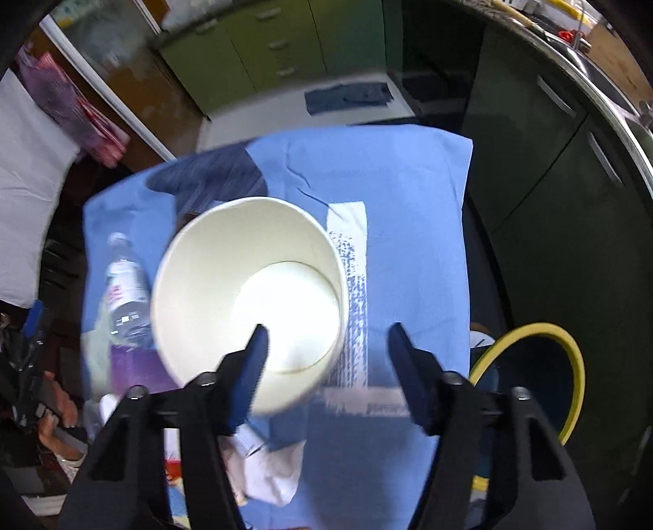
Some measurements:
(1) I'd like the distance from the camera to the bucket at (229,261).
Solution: roughly 19.0 centimetres
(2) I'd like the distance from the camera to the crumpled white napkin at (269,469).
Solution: roughly 17.3 centimetres
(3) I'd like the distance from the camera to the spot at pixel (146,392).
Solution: roughly 6.2 centimetres
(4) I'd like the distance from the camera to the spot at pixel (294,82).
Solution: roughly 127.1 centimetres
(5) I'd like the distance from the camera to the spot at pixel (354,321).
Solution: roughly 20.0 centimetres
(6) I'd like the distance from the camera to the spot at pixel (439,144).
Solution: roughly 23.1 centimetres
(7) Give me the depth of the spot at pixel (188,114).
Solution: roughly 122.9 centimetres
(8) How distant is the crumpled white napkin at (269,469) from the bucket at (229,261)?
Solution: roughly 19.4 centimetres
